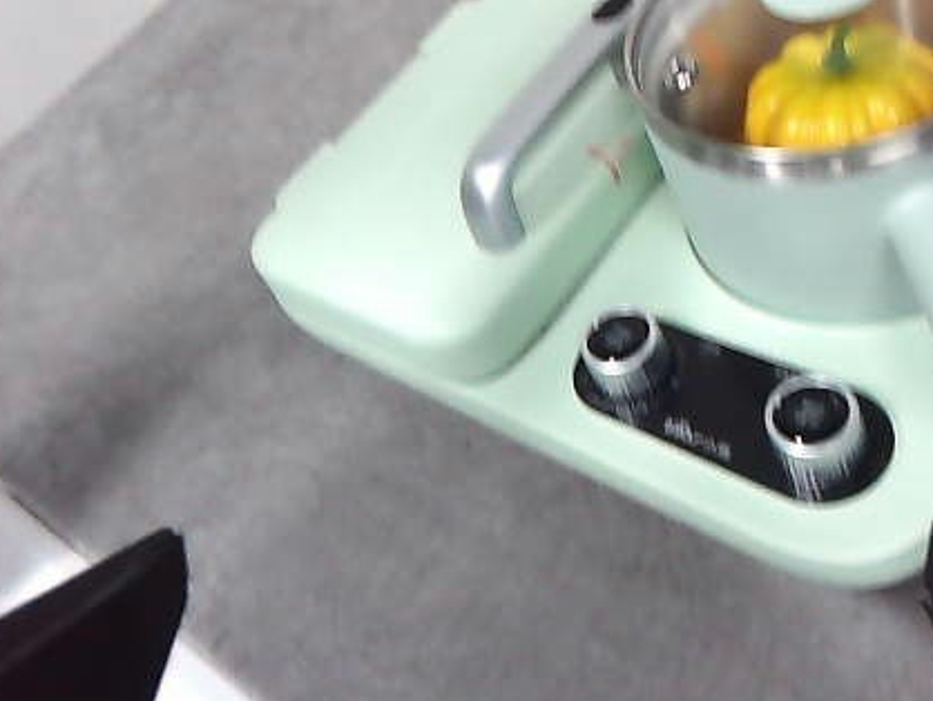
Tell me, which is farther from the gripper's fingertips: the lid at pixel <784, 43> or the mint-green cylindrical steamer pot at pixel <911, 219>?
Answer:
the lid
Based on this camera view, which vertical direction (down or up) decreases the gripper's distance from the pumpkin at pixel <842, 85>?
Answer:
up
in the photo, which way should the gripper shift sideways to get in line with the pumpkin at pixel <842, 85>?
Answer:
right
